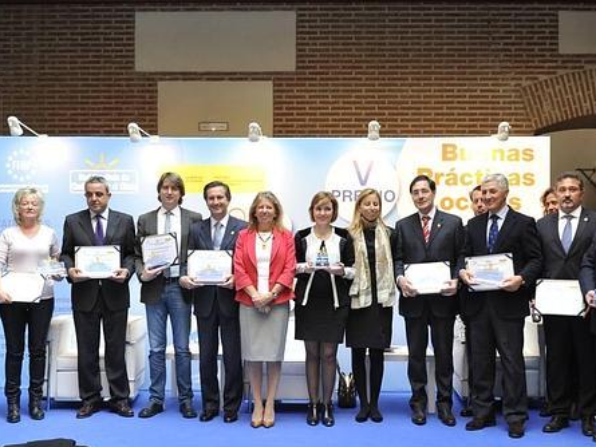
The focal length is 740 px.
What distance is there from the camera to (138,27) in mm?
8246

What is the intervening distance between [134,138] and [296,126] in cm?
207

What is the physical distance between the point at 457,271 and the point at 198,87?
4.37m

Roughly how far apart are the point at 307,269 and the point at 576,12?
5.20 m

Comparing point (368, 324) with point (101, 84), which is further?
point (101, 84)

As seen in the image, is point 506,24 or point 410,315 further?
point 506,24

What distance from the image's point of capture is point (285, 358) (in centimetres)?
556

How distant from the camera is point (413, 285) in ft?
15.9

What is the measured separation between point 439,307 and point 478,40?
4.27 m

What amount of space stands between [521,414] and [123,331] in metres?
2.79

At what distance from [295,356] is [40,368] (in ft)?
6.02

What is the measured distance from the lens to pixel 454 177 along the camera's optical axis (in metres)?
6.92

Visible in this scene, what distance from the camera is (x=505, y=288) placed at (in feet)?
15.3

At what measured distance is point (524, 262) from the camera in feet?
15.9

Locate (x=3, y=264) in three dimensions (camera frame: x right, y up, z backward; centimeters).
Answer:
(-200, -28, -501)

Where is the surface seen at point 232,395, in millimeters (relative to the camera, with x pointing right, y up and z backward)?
(-457, -1201, -5134)

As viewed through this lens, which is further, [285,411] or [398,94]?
[398,94]

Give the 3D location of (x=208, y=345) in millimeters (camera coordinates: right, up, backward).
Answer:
(-628, -859, -5162)

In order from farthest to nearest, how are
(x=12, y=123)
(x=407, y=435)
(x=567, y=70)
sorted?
(x=567, y=70) > (x=12, y=123) > (x=407, y=435)

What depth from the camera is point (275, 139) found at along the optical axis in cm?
700

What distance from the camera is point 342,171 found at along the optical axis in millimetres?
6919

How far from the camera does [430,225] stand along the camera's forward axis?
5.01 meters

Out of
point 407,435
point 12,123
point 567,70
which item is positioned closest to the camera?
point 407,435
